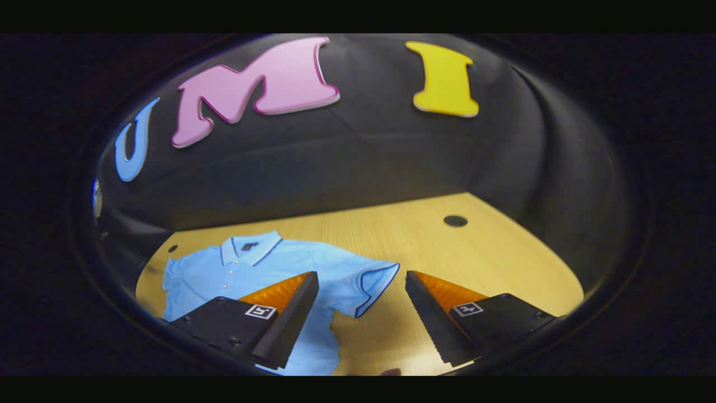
> How far back from the lens is point 488,285?
166mm
> What is the distance between the camera and point 371,198?
446mm
> Next, the distance between the black cloth wall located at 391,162 and point 488,285.
350mm
> Depth ordering question: the black cloth wall located at 391,162 in front of point 418,127 relative to the camera? True or false?
False
> farther from camera: point 422,169 or point 402,300?
Point 422,169
> How far is point 327,334 from where the picture was taken?
150mm
> the depth at point 429,321?
78mm
> Give me the direct distance from point 371,198 to point 429,321.
389mm
